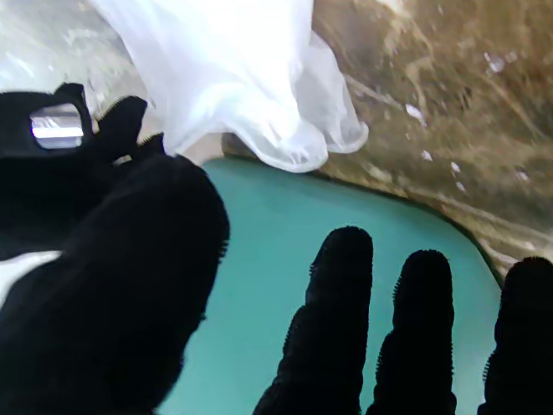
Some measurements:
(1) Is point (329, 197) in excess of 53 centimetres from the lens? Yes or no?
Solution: no
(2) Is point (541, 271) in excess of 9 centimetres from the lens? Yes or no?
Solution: yes
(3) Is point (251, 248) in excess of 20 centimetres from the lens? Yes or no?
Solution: yes
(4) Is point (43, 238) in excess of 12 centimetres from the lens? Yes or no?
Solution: yes
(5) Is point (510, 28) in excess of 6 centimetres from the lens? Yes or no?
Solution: yes
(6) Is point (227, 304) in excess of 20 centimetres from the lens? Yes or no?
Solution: yes
